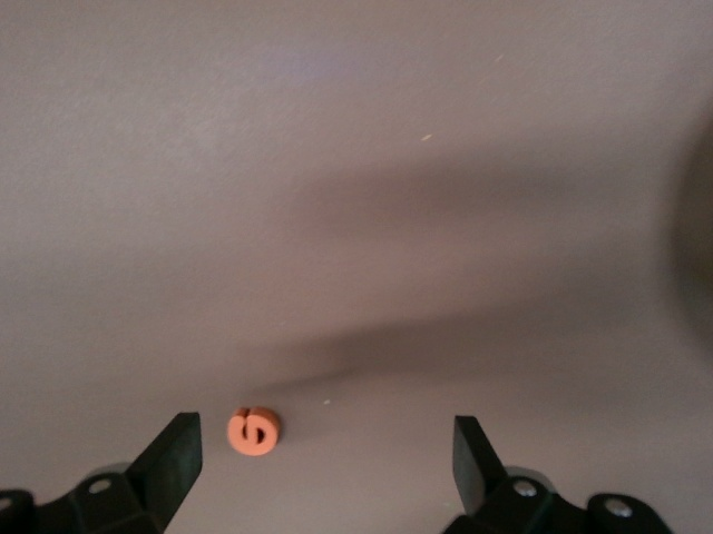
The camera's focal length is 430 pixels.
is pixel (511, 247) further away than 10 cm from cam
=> Yes
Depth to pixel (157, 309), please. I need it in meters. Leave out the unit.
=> 0.213
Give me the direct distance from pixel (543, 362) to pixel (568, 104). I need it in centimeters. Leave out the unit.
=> 12.5
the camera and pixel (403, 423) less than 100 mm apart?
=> No
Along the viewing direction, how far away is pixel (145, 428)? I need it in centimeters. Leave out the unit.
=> 23.1
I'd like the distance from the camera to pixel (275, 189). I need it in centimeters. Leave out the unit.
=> 19.7
